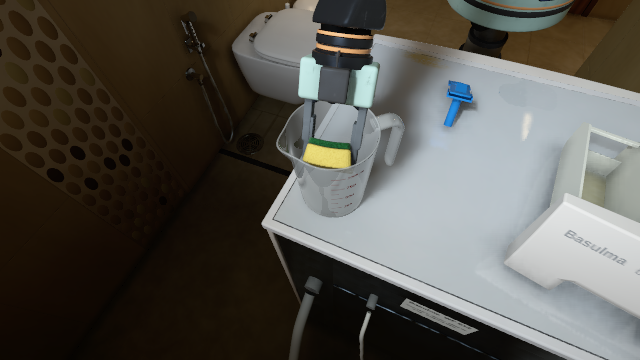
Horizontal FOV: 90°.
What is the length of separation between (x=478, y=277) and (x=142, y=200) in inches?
48.37

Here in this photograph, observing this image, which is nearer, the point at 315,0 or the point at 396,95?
the point at 396,95

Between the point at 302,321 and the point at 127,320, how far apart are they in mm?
951

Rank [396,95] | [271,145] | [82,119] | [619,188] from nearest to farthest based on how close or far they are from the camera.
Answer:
1. [619,188]
2. [396,95]
3. [82,119]
4. [271,145]

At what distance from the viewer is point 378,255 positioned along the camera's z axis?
45.8 cm

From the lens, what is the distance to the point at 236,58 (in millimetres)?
1472

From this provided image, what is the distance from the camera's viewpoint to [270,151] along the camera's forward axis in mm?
1637

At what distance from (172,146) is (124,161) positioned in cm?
22.7

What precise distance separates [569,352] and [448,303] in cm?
14.4

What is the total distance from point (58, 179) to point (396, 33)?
2005mm

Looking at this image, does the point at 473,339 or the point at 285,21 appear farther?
the point at 285,21

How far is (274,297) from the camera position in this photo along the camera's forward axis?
1.251 m

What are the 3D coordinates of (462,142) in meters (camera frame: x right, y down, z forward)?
(0.251, -0.066, 0.560)

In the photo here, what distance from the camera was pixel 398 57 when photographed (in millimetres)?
689

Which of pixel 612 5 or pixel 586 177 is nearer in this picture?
pixel 586 177

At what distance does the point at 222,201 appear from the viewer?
149.0 centimetres

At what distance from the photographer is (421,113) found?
600 mm

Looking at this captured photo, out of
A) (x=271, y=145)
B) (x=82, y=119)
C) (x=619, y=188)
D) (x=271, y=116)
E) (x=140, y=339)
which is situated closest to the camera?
(x=619, y=188)

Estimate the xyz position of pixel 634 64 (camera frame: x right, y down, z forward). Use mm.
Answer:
(906, -333, 917)

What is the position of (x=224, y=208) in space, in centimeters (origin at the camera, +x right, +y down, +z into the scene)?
(-44.1, 13.2, 147.0)

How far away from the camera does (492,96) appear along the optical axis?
61.7 centimetres

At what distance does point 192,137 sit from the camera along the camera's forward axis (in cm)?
141.6

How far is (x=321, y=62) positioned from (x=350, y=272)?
13.10 inches
